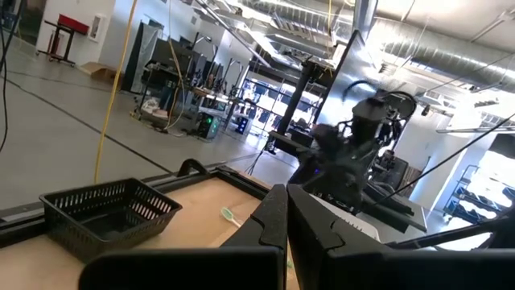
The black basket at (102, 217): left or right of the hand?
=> Left, that's it.
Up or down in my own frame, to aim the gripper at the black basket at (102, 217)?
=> Move down.
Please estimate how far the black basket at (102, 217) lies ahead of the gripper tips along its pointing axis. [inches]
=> It's 9 inches.
